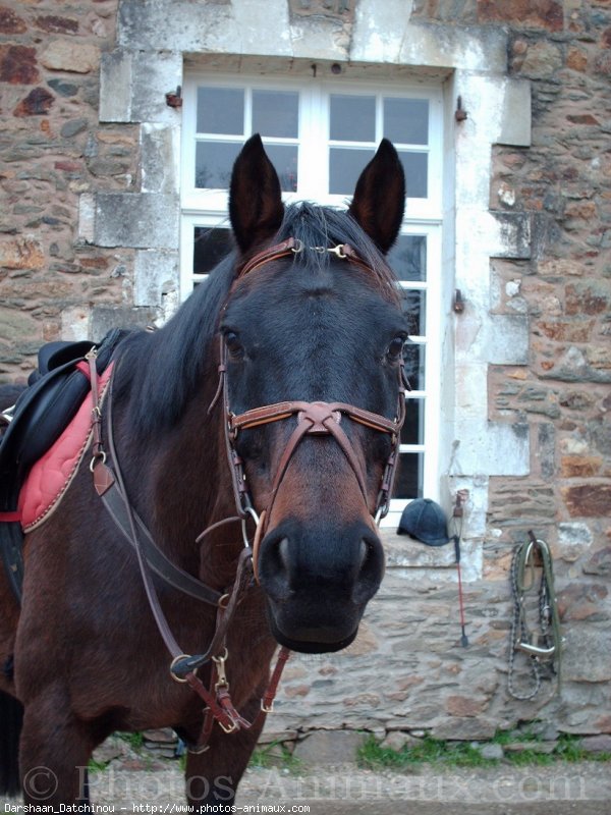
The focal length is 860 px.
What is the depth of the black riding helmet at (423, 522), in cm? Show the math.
Opposite edges: (397, 528), (448, 528)
True span ≈ 30.5 cm
Span in the image = 448 - 397 = 51 px
Distance from the camera = focal length × true span / span in the image = 860 × 30.5 / 51 = 514.3 cm
